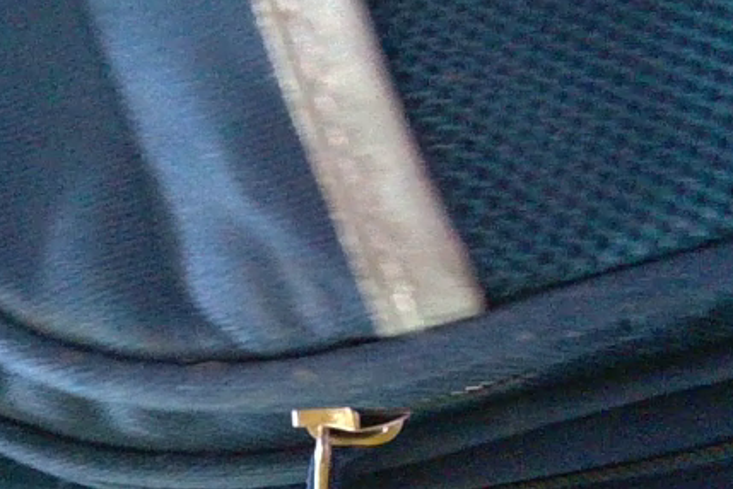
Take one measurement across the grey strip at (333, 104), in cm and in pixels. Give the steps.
Real span ≈ 1.1 cm
Endpoints: (293, 121), (390, 82)
Span in the image = √((390 − 293)² + (121 − 82)²) = 105 px
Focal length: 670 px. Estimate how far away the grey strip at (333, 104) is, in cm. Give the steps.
Distance from the camera = focal length × real span / span in the image = 670 × 1.1 / 105 = 7.0 cm
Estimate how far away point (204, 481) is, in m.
0.090
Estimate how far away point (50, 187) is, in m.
0.080
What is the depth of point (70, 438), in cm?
9.3
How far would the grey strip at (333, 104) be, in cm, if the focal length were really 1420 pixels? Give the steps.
Distance from the camera = focal length × real span / span in the image = 1420 × 1.1 / 105 = 14.9 cm
